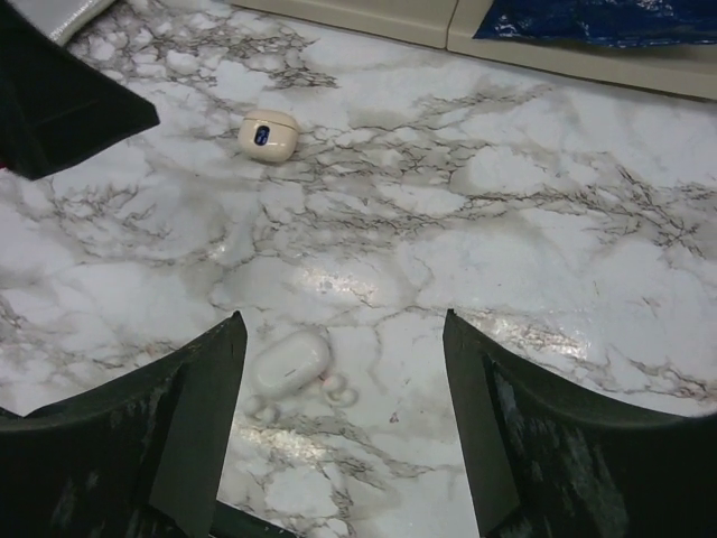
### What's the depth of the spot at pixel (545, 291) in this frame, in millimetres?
~354 mm.

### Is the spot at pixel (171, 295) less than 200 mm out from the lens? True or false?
False.

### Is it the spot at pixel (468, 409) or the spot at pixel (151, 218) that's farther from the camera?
The spot at pixel (151, 218).

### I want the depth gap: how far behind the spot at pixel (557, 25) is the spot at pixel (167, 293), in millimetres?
~55 mm.

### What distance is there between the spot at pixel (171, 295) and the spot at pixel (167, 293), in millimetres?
~5 mm.

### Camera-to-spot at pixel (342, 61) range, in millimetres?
~419 mm.

